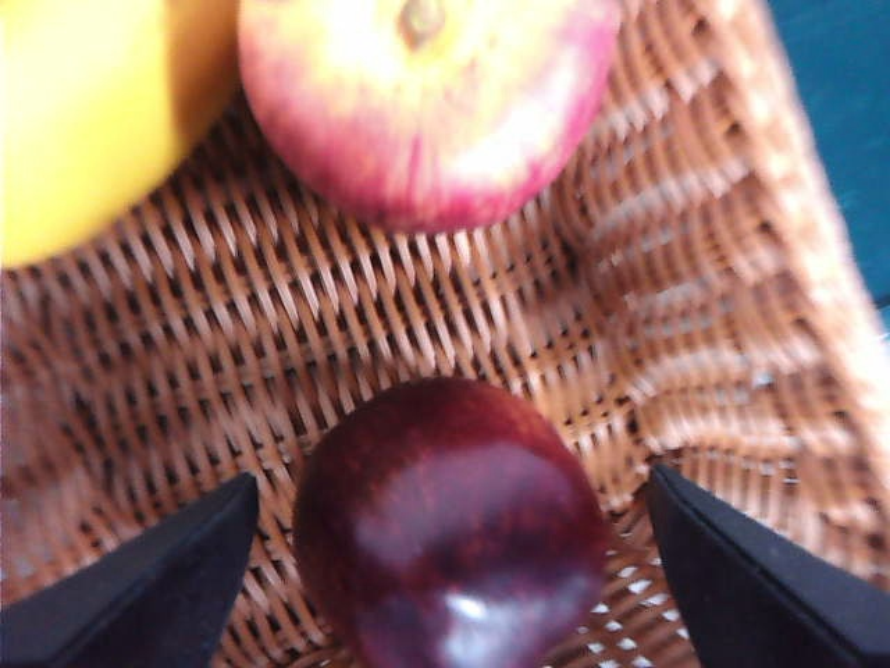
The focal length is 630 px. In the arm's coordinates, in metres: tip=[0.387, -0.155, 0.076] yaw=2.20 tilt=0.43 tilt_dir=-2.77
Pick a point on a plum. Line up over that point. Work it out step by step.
Plum: pixel (452, 523)
Spot straight below the gripper: (460, 486)
Offset right in the image ≈ -0.003 m
Offset up in the image ≈ -0.003 m
Image right, in the arm's axes = (cos(yaw), sin(yaw)) = (cos(2.20), sin(2.20)) = (-0.589, 0.808)
Image up, in the arm's axes = (-sin(yaw), cos(yaw)) = (-0.808, -0.589)
Move = offset right · image right + offset up · image up = -0.003 · (-0.589, 0.808) + (-0.003) · (-0.808, -0.589) = (0.004, -0.001) m
Target = tip + move = (0.387, -0.155) + (0.004, -0.001) = (0.391, -0.156) m
Distance to move = √(0.004² + (-0.001)²) = 0.004 m
Already lined up (within 0.02 m)? 0.004 < 0.02, so yes
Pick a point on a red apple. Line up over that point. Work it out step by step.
Red apple: pixel (426, 105)
Spot straight below the gripper: (460, 486)
Offset right in the image ≈ -0.008 m
Offset up in the image ≈ 0.066 m
Image right, in the arm's axes = (cos(yaw), sin(yaw)) = (cos(2.20), sin(2.20)) = (-0.589, 0.808)
Image up, in the arm's axes = (-sin(yaw), cos(yaw)) = (-0.808, -0.589)
Move = offset right · image right + offset up · image up = -0.008 · (-0.589, 0.808) + 0.066 · (-0.808, -0.589) = (-0.049, -0.045) m
Target = tip + move = (0.387, -0.155) + (-0.049, -0.045) = (0.338, -0.200) m
Distance to move = √((-0.049)² + (-0.045)²) = 0.067 m
Already lined up (within 0.02 m)? 0.067 ≥ 0.02, so no
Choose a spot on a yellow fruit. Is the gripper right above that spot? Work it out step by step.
Yellow fruit: pixel (84, 120)
Spot straight below the gripper: (460, 486)
Offset right in the image ≈ -0.064 m
Offset up in the image ≈ 0.065 m
Image right, in the arm's axes = (cos(yaw), sin(yaw)) = (cos(2.20), sin(2.20)) = (-0.589, 0.808)
Image up, in the arm's axes = (-sin(yaw), cos(yaw)) = (-0.808, -0.589)
Move = offset right · image right + offset up · image up = -0.064 · (-0.589, 0.808) + 0.065 · (-0.808, -0.589) = (-0.015, -0.090) m
Target = tip + move = (0.387, -0.155) + (-0.015, -0.090) = (0.372, -0.245) m
Distance to move = √((-0.015)² + (-0.090)²) = 0.091 m
Lined up (within 0.02 m)? 0.091 ≥ 0.02, so no
